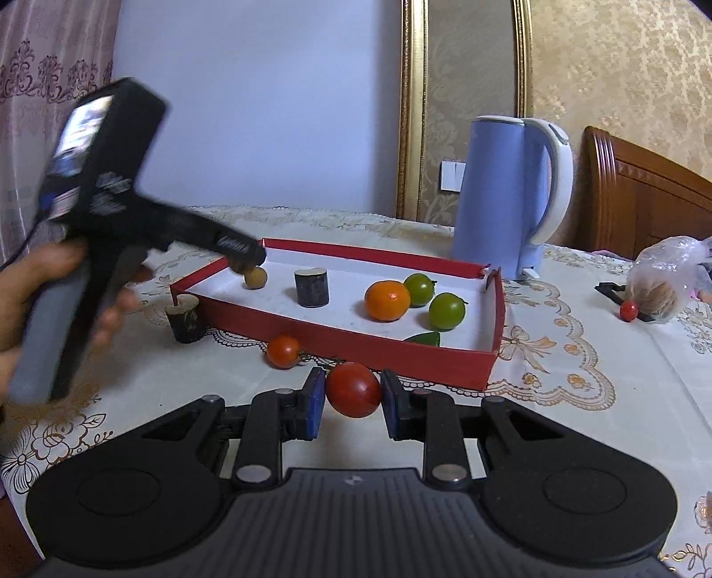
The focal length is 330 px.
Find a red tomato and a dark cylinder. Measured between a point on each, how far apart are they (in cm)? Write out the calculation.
Red tomato: pixel (354, 389), depth ≈ 12.6 cm
Dark cylinder: pixel (312, 288), depth ≈ 33.5 cm
Gap across the image ≈ 6.1 cm
Depth gap = 33.5 - 12.6 = 20.9 cm
Distance = √(gap across the image² + depth gap²) = √(6.1² + 20.9²) = 21.8 cm
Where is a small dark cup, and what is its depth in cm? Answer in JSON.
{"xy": [187, 321], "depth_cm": 27.0}
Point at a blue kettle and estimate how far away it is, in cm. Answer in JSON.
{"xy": [512, 196], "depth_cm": 39.4}
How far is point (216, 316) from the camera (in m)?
0.292
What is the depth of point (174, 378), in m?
0.231
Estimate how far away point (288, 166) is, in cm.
105.0
